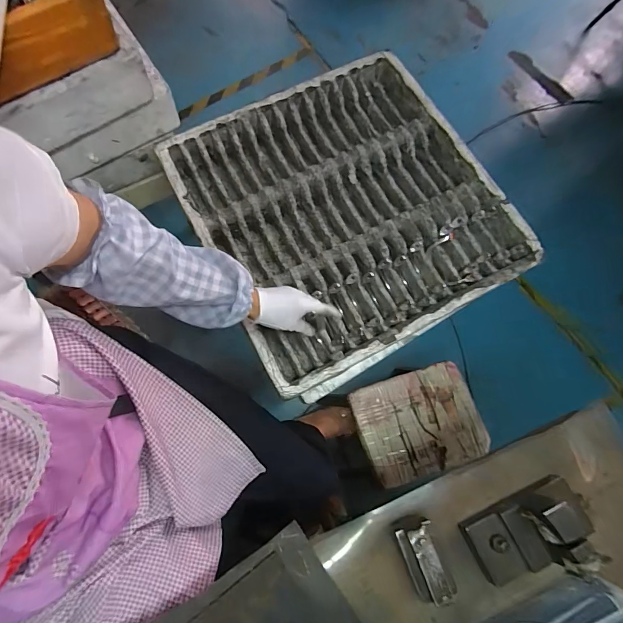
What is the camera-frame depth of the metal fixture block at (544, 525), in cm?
38.1
